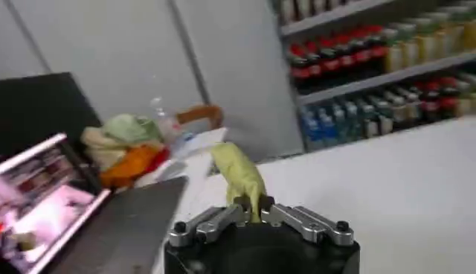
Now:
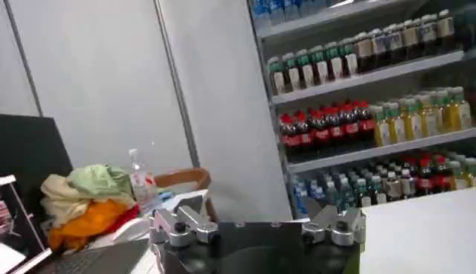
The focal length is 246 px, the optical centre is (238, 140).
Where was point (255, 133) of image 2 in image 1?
[263, 65]
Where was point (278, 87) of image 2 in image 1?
[287, 15]
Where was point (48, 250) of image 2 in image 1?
[106, 190]
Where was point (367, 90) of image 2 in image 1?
[382, 9]
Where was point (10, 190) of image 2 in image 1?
[65, 145]
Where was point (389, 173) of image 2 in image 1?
[396, 98]
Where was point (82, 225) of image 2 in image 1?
[125, 168]
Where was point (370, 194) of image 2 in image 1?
[377, 119]
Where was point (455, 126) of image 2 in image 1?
[472, 46]
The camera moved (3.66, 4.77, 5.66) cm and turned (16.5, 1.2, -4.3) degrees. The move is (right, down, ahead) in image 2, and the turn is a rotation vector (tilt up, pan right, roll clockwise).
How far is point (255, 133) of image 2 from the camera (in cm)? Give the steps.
In image 1: (263, 65)
Lens distortion: small
Corrected for the turn = (263, 65) rotated by (-16.5, -1.2, 4.3) degrees = (260, 140)
Disparity in y = 140 - 133 = 7 px, too small to triangulate
Depth ≈ 180.9 cm
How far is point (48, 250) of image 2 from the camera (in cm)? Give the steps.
In image 1: (106, 190)
Lens distortion: small
Corrected for the turn = (106, 190) rotated by (-16.5, -1.2, 4.3) degrees = (78, 260)
Disparity in x = 78 - 48 = 30 px
Pixels from centre = 78 - 238 = -160 px
Depth = (focal length * move right - pixels from centre * move ahead) / disparity = (246 * 3.66 - (-160) * 5.66) / 30 = (900.36 - (-905.6)) / 30 = 1805.96 / 30 = 60.2 cm
